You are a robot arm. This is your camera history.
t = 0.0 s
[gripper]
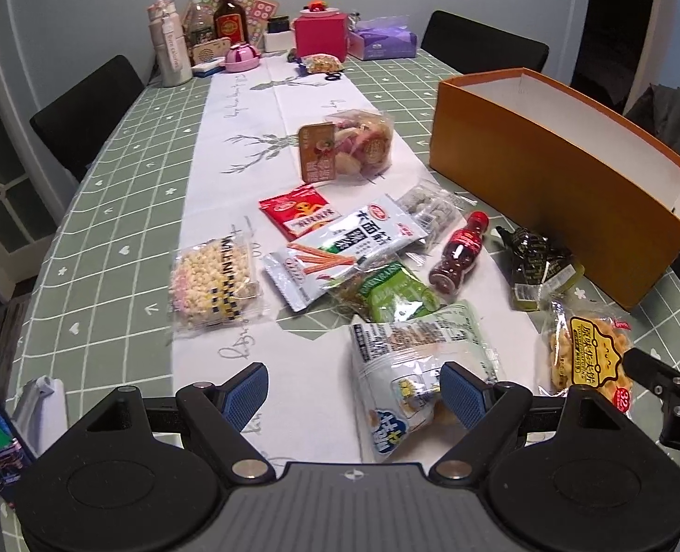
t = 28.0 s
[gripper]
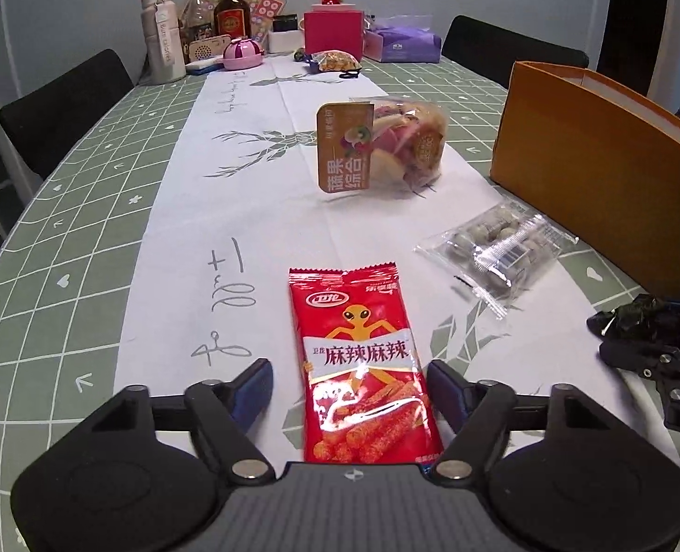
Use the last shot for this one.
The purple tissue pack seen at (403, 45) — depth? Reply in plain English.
Seen from the camera, the purple tissue pack seen at (403, 45) lies at a depth of 24.5 inches.
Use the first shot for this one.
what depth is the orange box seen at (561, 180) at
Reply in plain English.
Measured from the camera, the orange box seen at (561, 180) is 10.6 inches away.
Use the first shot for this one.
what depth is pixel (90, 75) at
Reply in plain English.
The scene depth at pixel (90, 75) is 23.9 inches.
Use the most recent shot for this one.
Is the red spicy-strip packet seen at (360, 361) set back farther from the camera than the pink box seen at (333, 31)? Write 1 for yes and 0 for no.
0
